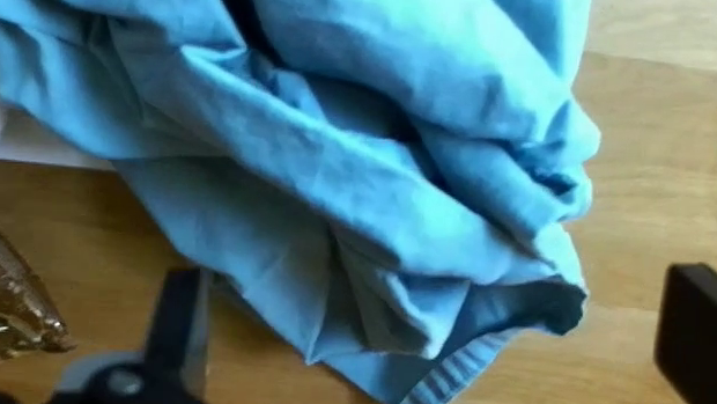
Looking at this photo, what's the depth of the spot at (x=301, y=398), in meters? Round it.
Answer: ~0.43 meters
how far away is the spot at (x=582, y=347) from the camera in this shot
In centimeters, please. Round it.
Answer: ~41 centimeters
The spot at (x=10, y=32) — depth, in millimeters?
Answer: ~280 millimeters
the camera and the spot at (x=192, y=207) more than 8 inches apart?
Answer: yes
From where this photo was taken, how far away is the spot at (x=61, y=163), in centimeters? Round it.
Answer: ~36 centimeters
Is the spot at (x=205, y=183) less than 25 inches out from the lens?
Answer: yes
